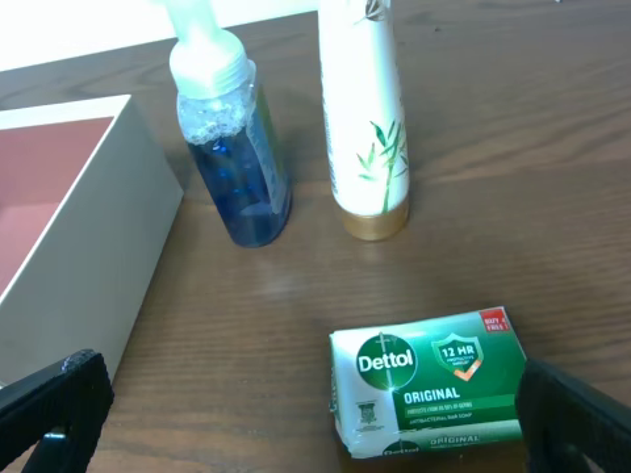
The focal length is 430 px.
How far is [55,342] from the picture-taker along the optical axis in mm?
204

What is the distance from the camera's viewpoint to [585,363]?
0.694 ft

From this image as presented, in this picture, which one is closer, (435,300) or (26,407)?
(26,407)

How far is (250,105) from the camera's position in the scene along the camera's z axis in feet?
0.783

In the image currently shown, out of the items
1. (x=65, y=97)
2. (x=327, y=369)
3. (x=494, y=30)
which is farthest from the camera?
(x=65, y=97)

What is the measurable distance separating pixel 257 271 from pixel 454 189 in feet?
0.488

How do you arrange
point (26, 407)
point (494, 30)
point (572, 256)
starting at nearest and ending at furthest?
point (26, 407) < point (572, 256) < point (494, 30)

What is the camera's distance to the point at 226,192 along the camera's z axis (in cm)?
26.2

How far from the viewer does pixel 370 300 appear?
0.255m

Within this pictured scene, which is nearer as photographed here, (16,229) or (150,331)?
(150,331)

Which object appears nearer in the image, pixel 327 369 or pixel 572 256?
pixel 327 369

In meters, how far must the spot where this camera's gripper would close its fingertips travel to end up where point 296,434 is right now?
0.133

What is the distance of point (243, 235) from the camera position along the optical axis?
0.289 meters

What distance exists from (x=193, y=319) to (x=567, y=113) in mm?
319

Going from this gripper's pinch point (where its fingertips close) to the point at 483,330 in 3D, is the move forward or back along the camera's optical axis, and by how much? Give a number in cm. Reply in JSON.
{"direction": "forward", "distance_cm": 10.7}

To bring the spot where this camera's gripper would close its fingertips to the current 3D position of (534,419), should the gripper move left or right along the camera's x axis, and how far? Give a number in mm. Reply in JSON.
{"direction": "right", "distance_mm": 48}

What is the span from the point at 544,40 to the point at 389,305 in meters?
0.331

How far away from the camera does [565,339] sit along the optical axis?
0.221 m

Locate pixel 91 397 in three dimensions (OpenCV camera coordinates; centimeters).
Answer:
(-4.7, 3.4, 8.8)

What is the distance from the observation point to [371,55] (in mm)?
194

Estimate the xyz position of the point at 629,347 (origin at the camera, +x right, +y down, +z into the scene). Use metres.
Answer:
(0.156, 0.055, 0.213)

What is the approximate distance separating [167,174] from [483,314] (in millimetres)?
242

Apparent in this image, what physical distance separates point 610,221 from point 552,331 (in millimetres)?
91

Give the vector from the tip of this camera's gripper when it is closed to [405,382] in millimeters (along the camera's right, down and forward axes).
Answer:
(43, 31, 97)

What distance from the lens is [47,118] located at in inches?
11.67

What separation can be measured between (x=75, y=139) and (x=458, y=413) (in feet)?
1.005

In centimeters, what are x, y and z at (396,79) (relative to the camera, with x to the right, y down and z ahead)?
(4.0, -7.8, 21.3)
